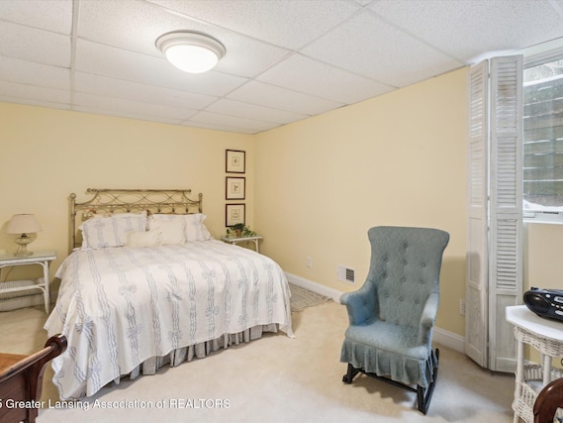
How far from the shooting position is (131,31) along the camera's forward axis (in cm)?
194

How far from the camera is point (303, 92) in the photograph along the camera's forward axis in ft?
10.1

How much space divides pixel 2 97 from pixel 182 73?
2272 millimetres

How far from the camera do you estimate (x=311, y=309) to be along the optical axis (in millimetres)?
3512

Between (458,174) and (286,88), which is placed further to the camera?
(286,88)

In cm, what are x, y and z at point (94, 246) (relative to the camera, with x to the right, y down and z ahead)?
(-219, 40, 360)

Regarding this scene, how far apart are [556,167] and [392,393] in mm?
2009

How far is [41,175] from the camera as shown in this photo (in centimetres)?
377

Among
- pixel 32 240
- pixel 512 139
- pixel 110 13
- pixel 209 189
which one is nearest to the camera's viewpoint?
pixel 110 13

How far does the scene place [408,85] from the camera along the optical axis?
285 centimetres

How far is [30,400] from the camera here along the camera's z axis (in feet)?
3.24

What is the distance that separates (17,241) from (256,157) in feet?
11.2

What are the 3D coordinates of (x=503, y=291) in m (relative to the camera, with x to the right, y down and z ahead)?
(1.63, 0.59, 2.16)

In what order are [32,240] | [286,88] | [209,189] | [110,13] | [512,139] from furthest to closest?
[209,189]
[32,240]
[286,88]
[512,139]
[110,13]

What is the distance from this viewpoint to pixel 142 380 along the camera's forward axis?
2.24 meters

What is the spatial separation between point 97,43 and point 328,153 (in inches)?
101

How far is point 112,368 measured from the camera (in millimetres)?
2108

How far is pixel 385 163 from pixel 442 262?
44.2 inches

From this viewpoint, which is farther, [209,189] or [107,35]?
[209,189]

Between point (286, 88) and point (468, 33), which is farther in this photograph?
point (286, 88)

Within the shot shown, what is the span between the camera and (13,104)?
359 centimetres

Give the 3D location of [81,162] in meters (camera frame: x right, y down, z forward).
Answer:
(-2.59, -0.63, 3.99)

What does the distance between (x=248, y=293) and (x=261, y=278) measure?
18cm
